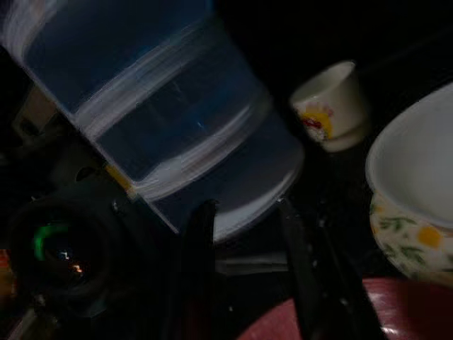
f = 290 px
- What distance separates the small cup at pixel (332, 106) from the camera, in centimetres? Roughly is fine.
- around 34 centimetres
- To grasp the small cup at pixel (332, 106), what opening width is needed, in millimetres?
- around 77 millimetres
